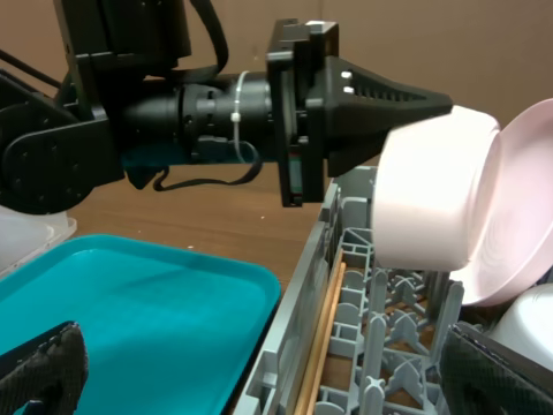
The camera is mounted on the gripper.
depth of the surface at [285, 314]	226 millimetres
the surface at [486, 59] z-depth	490 millimetres
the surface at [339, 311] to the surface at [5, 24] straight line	828 millimetres
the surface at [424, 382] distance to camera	278 millimetres
